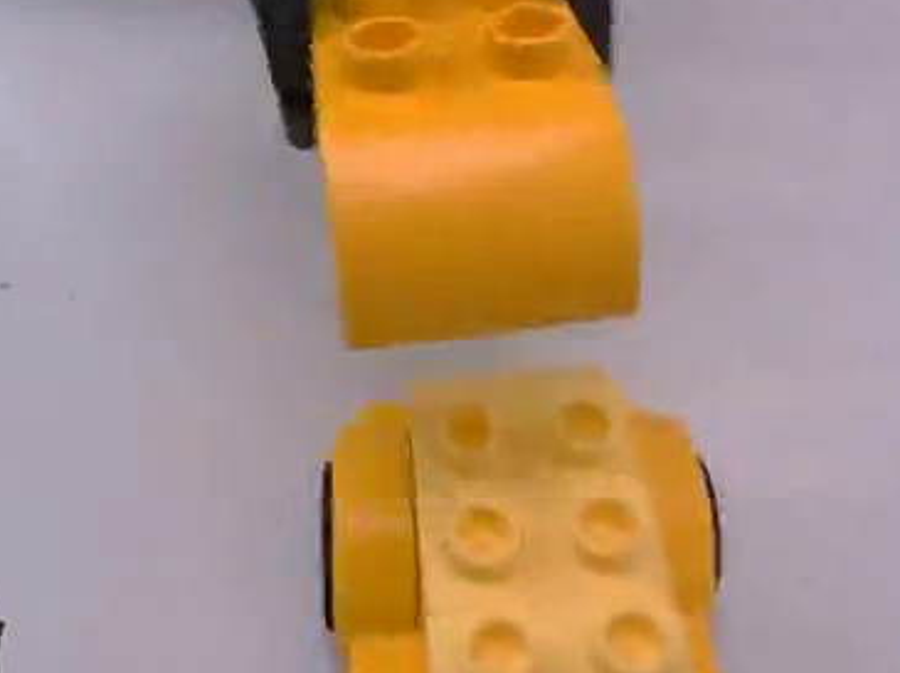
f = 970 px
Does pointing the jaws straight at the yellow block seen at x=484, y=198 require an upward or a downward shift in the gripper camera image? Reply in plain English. For pointing at the yellow block seen at x=484, y=198, the required shift in the wrist image is up.
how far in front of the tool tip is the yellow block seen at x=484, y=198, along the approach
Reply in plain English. The approach depth from the fingertips to the yellow block seen at x=484, y=198 is about 2.0 centimetres.
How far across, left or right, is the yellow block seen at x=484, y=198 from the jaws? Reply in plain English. Taken left-right from the claw, the yellow block seen at x=484, y=198 is located 0.2 centimetres right.
